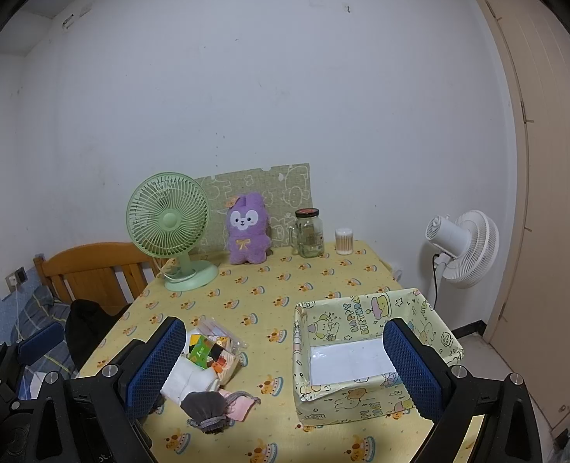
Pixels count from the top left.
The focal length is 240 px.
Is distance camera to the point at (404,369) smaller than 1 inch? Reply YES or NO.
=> NO
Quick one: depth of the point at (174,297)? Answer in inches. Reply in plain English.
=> The z-distance from the camera to the point at (174,297) is 23.0 inches.
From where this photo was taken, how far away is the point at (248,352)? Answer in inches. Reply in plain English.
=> Seen from the camera, the point at (248,352) lies at a depth of 14.9 inches.
